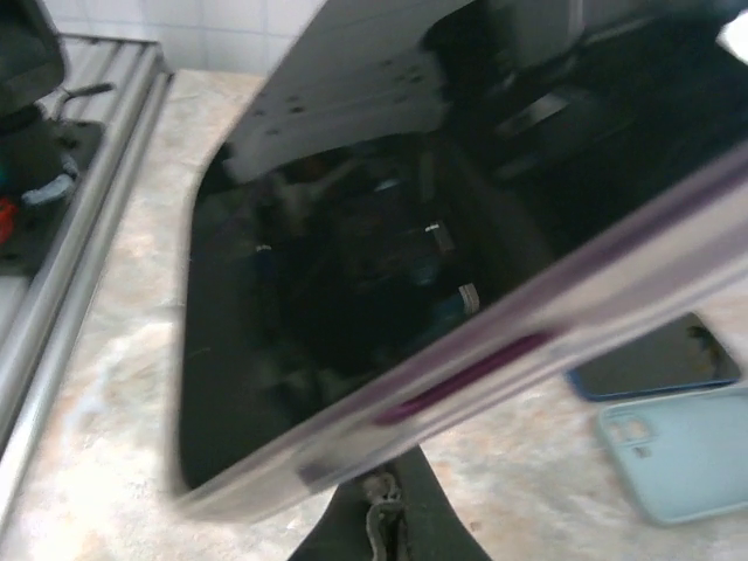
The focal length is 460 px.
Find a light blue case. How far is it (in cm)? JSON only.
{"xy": [676, 447], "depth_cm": 30.5}
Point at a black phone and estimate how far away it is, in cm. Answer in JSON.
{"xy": [679, 357], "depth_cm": 35.0}
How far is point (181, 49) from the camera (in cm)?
60.6
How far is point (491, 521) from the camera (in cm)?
25.7
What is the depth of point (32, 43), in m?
0.297
